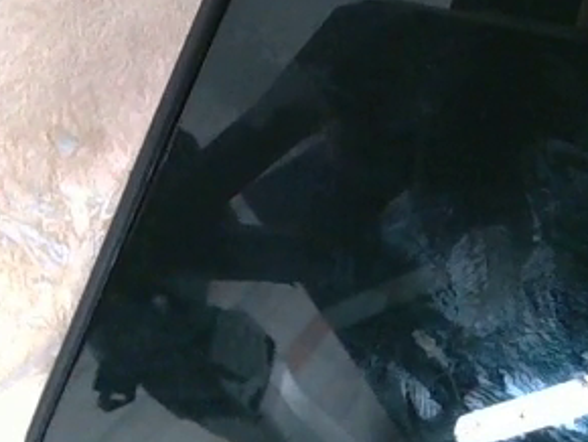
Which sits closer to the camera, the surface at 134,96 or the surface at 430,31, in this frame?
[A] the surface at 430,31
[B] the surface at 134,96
[A] the surface at 430,31

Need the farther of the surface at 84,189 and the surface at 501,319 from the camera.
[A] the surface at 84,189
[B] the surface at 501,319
[A] the surface at 84,189

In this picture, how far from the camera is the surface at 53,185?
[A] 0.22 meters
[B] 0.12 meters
[B] 0.12 meters

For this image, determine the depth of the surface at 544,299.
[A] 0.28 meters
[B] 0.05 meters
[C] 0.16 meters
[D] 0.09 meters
[D] 0.09 meters

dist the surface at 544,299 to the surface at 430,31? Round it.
0.03 meters

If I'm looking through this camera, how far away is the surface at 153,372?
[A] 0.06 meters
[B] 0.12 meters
[B] 0.12 meters

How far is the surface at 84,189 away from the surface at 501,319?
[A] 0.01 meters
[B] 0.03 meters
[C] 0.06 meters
[C] 0.06 meters

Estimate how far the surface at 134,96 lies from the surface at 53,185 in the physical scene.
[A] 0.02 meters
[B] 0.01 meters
[A] 0.02 meters

